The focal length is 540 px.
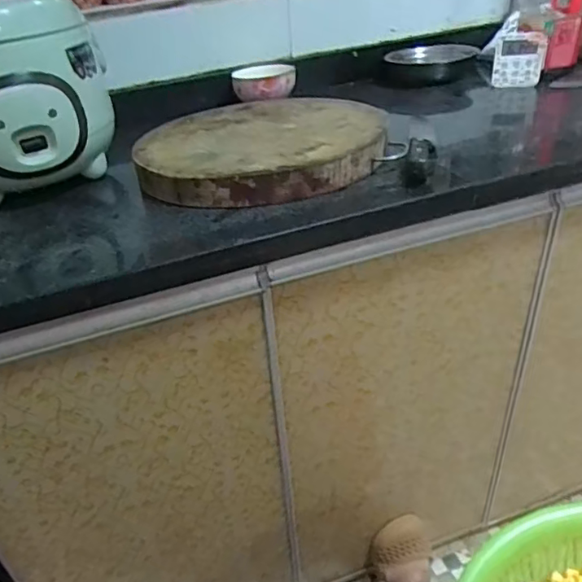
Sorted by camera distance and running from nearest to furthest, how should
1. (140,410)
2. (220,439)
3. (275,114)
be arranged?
(140,410) → (220,439) → (275,114)

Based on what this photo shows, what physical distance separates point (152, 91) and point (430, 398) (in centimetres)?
65.2

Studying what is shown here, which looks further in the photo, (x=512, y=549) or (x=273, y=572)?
(x=273, y=572)

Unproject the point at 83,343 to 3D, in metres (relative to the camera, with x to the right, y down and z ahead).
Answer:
(-0.221, 0.056, 0.559)

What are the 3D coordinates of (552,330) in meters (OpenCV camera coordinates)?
(0.396, 0.061, 0.852)

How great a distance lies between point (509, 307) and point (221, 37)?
0.65 meters

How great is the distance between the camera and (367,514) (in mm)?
935

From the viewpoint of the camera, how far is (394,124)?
0.77 metres

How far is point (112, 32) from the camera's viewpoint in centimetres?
81.9

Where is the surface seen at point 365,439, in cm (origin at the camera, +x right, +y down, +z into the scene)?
(11.5, 23.1, 83.3)

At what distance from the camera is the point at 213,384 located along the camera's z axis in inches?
25.84

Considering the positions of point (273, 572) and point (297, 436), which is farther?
point (273, 572)

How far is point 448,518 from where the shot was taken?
1.01m

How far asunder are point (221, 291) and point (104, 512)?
35.5 centimetres

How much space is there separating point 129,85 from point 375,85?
1.495 feet

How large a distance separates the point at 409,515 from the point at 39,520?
63.6 cm

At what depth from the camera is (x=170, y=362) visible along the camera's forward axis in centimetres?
61.8

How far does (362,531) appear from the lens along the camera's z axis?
950 mm

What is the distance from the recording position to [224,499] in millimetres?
777

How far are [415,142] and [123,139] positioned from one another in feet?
1.44

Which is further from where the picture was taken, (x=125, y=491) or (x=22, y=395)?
(x=125, y=491)

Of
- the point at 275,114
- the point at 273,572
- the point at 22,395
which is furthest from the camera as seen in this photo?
the point at 273,572

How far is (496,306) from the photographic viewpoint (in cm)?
78.2
